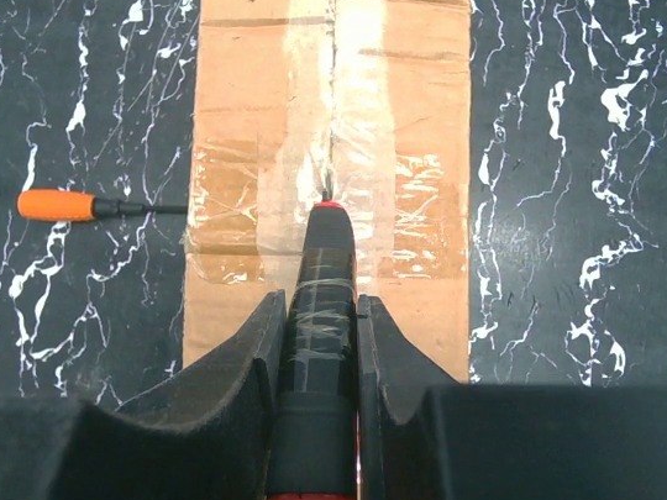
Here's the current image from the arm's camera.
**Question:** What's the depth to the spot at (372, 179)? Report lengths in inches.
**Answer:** I'd say 9.9in.

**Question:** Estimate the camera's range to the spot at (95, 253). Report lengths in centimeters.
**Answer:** That's 48.2cm.

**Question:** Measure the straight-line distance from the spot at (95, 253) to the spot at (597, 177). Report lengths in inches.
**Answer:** I'd say 17.6in.

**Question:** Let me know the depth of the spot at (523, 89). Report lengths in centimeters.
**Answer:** About 46.5cm from the camera.

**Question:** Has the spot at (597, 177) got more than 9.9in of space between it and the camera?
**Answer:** yes

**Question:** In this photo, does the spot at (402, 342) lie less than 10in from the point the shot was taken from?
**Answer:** yes

